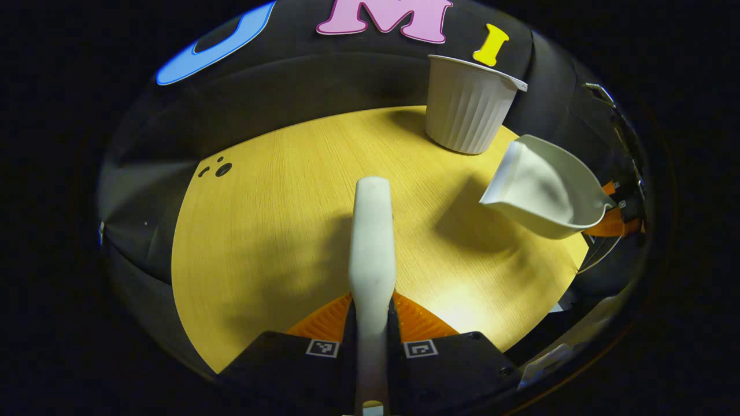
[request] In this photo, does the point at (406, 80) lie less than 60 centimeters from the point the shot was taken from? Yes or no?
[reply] Yes.
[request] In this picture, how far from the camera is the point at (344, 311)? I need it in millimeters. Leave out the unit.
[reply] 114
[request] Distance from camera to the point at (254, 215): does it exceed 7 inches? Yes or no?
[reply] Yes.
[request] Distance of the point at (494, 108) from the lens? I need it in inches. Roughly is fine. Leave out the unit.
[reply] 9
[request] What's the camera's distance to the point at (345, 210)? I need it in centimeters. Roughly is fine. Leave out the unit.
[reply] 27
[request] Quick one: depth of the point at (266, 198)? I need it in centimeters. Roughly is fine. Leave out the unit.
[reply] 29
